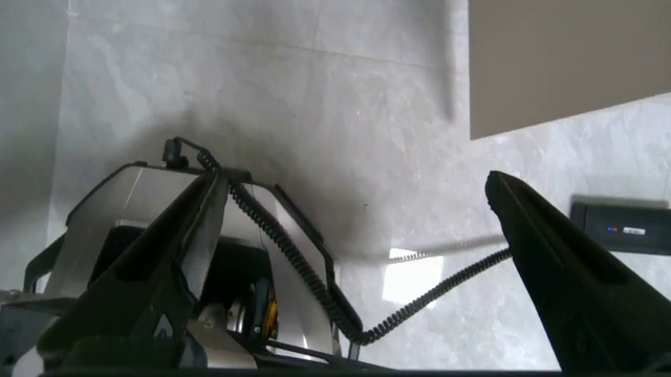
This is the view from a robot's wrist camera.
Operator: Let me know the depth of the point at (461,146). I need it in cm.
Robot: 71.8
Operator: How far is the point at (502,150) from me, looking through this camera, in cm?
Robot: 71.2
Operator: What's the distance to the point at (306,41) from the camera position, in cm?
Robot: 72.7
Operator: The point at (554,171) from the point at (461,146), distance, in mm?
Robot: 194
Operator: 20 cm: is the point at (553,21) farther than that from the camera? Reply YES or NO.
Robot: YES
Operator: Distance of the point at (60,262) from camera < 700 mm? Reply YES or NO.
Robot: YES
